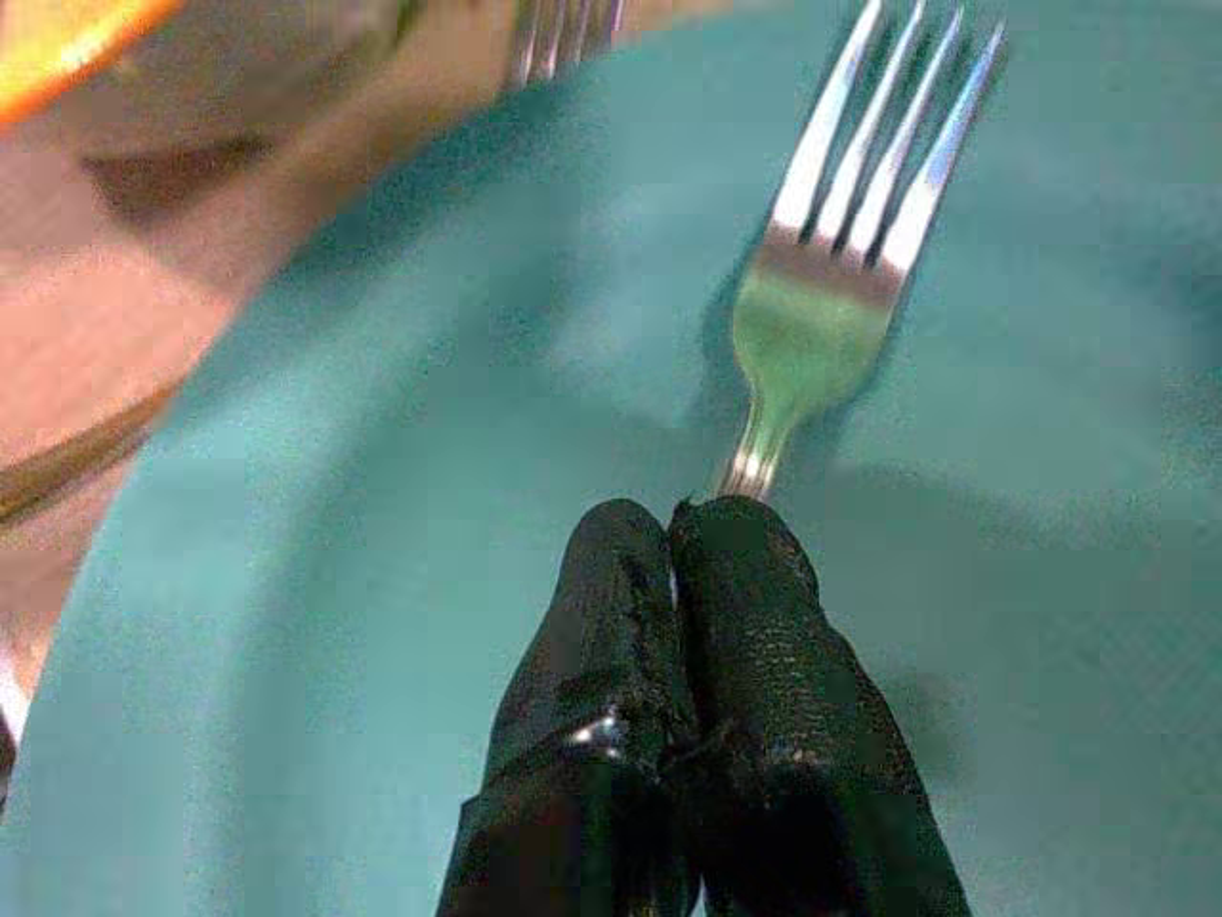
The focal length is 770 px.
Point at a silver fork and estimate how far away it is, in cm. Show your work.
Location: (833, 258)
Opposite edges: (769, 222), (905, 277)
Apparent span = sqrt((905 - 769)^2 + (277 - 222)^2) = 147 px
Actual span: about 2.2 cm
Distance = focal length * actual span / apparent span = 770 * 2.2 / 147 = 11.5 cm
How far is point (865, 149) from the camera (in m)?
0.112
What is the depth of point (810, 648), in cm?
6.8
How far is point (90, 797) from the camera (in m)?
0.109
